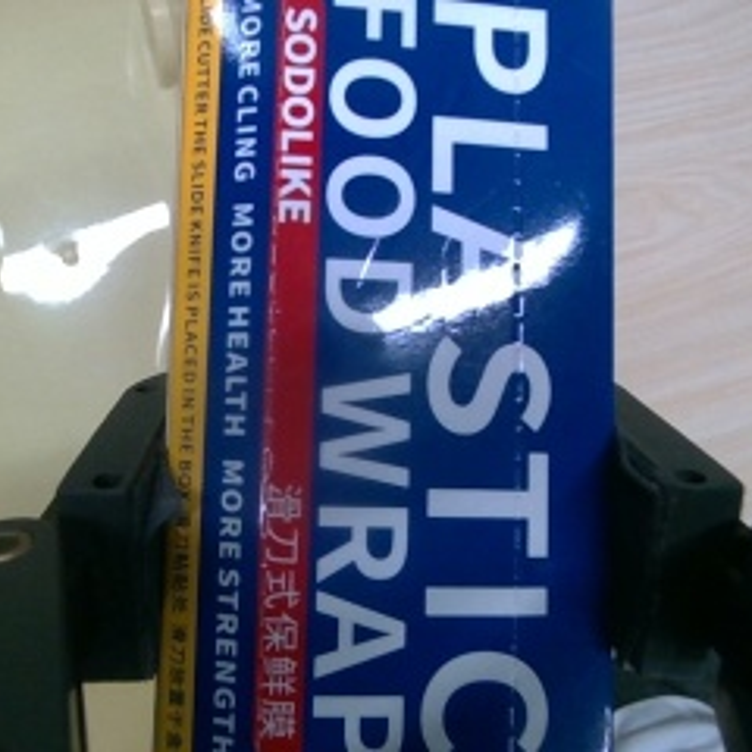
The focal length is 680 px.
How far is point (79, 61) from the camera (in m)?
0.320
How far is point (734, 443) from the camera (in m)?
0.395
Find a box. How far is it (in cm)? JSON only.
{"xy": [390, 421], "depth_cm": 8.2}
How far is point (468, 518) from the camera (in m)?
0.082
